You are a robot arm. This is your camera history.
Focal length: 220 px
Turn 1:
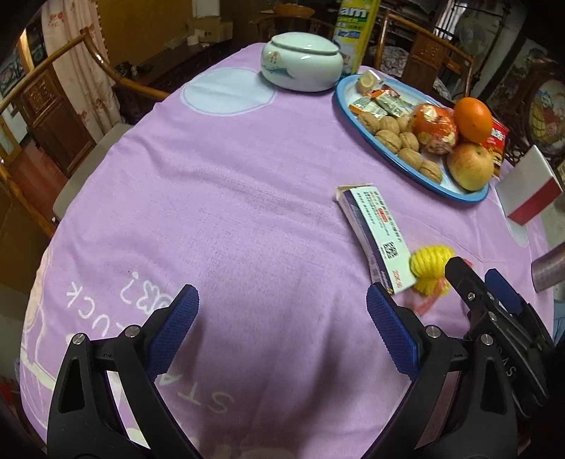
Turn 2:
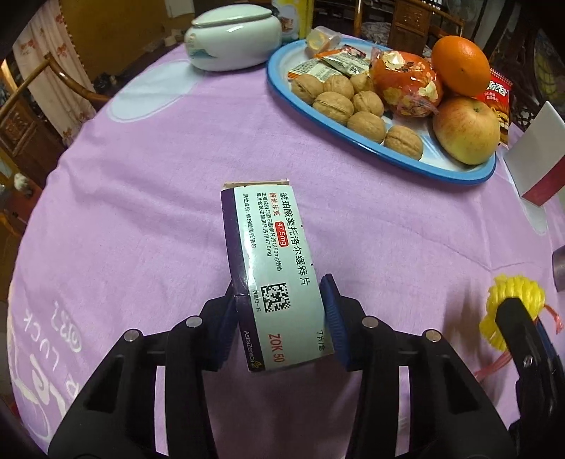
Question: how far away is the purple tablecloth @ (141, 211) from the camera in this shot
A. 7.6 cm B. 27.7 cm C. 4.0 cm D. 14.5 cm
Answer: D

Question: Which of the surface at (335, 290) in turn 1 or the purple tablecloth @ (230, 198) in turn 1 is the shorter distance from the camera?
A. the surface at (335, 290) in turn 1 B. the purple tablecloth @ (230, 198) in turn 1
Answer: A

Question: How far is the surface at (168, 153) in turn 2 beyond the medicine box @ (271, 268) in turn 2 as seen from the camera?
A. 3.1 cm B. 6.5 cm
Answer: B

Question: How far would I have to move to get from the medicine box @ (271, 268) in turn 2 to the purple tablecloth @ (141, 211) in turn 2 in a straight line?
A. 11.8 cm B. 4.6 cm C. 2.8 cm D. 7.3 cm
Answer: A

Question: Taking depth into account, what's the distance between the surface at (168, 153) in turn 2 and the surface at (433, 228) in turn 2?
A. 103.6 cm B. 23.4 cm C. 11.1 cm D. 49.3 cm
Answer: B

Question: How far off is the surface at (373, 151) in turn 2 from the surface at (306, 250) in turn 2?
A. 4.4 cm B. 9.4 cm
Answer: B

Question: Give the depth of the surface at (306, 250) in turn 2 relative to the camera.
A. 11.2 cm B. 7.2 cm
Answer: A

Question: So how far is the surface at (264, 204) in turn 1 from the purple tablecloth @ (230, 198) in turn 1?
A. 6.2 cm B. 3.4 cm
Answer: B

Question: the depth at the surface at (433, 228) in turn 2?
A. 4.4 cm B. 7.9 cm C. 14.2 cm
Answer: C

